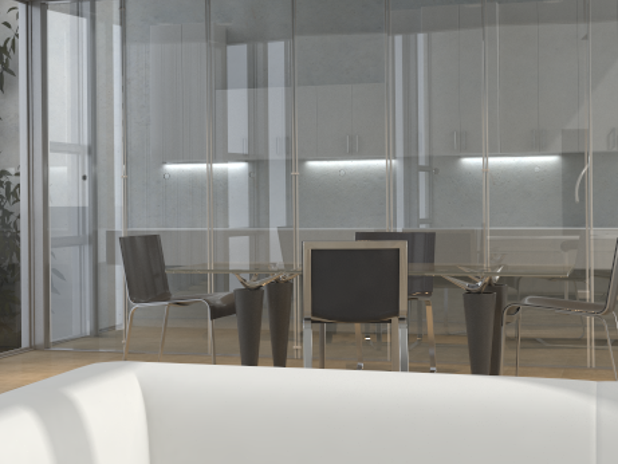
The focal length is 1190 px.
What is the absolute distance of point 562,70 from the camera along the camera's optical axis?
26.4 feet

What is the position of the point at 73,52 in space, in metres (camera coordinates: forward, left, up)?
(8.95, 1.80, 1.37)

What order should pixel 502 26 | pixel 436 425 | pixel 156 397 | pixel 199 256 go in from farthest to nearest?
pixel 199 256, pixel 502 26, pixel 156 397, pixel 436 425

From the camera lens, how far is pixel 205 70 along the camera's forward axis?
8.71m

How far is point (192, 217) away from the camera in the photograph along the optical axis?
875 cm

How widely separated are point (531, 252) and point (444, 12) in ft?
5.70

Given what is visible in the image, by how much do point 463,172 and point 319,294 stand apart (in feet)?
7.67

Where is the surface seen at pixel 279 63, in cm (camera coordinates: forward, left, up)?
(851, 21, 121)

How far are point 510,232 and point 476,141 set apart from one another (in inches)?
25.8

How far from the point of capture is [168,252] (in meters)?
8.79

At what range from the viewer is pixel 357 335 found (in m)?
7.86

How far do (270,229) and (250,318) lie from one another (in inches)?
71.3

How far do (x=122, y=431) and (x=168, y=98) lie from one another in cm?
618

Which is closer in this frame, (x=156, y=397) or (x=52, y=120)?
(x=156, y=397)

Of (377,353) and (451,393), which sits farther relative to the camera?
(377,353)

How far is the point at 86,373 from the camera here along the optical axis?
2870 millimetres

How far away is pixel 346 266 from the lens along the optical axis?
6.18 m

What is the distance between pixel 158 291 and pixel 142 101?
1.86m

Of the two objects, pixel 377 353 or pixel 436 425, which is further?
pixel 377 353

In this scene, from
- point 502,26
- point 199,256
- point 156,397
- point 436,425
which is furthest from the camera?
point 199,256

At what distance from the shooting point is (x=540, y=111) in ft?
26.5

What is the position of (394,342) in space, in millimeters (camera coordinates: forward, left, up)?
(6795, -479, -622)

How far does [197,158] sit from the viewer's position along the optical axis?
873 cm
